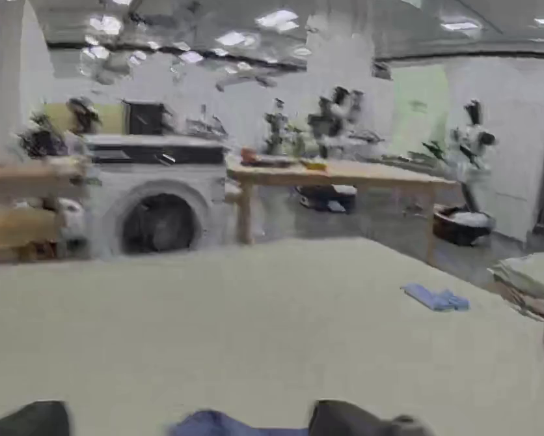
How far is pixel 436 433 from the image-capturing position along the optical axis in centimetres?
41.9

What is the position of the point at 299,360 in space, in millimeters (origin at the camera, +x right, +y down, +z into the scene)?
(51, 224, 565)

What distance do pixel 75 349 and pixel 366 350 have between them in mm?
485

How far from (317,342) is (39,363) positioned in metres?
0.457

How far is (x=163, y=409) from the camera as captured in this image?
1.334ft

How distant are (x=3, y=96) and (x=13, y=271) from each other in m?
5.653

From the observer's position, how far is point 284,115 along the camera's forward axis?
278.71 inches

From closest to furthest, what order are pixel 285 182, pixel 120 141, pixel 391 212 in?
pixel 120 141 → pixel 285 182 → pixel 391 212

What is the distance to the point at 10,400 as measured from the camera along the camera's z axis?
346mm

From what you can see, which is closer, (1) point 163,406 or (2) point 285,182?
(1) point 163,406

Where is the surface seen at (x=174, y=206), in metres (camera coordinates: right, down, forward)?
(-0.410, -0.052, 1.522)

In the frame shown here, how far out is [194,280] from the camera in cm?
82.2

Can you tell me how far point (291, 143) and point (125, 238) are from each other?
6.098m

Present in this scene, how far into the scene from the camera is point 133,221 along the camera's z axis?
4.757 feet

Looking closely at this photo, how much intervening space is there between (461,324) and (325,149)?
4.111 meters

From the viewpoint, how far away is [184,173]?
57.19 inches

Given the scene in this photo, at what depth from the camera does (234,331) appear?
0.628 m

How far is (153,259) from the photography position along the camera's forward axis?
3.058 feet

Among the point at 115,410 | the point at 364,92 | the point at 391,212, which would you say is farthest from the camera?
the point at 364,92

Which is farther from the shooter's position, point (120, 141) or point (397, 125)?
point (397, 125)

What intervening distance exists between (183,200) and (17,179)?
68.5 centimetres

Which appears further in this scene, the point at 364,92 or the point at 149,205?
the point at 364,92

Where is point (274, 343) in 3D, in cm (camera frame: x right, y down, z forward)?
(0.9, 21.1, 60.6)
